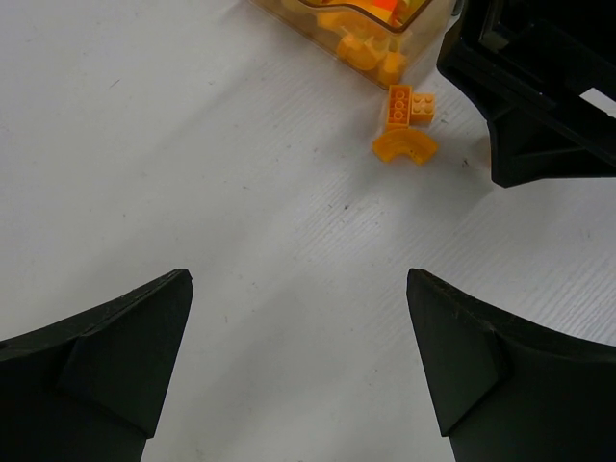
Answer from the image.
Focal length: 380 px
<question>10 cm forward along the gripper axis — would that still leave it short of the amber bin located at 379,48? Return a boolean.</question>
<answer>True</answer>
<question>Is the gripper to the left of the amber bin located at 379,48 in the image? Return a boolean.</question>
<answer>True</answer>
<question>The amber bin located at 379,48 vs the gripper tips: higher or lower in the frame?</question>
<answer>Higher</answer>
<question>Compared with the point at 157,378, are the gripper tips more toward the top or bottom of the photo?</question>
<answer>Top</answer>
